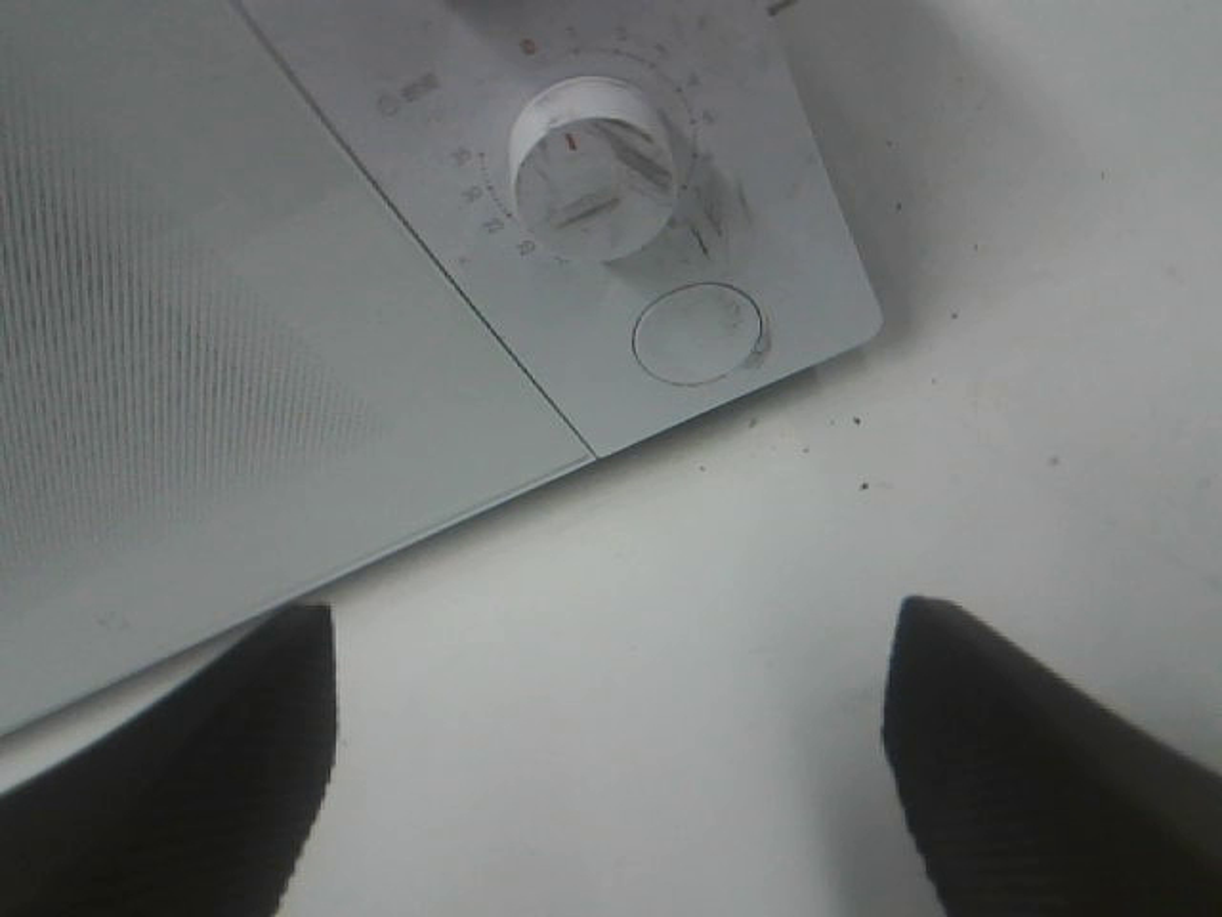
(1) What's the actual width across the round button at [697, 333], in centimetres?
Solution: 3 centimetres
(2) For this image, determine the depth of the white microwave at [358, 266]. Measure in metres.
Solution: 0.23 metres
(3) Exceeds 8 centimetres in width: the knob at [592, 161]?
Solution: no
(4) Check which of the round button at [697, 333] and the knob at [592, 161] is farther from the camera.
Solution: the round button
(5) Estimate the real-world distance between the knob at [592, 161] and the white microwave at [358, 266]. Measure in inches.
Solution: 3 inches
